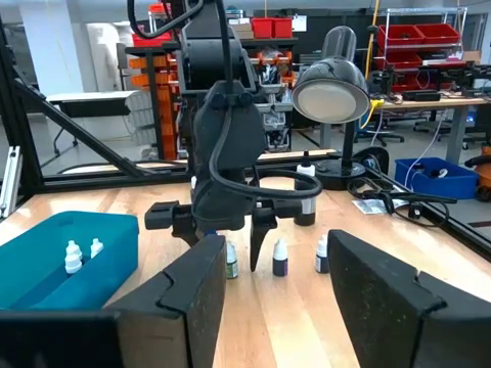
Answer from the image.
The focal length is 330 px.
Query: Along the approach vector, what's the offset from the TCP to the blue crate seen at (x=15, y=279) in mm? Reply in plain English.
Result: About 226 mm along the axis.
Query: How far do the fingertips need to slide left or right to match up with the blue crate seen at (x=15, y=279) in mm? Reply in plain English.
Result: Approximately 283 mm left.
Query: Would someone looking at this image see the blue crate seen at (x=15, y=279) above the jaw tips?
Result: No.
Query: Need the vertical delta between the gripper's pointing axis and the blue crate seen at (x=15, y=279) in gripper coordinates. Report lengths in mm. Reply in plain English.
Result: Nudge it 183 mm down.
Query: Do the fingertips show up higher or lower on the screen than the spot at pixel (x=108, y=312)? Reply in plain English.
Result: In the frame, the fingertips appear higher than the spot at pixel (x=108, y=312).
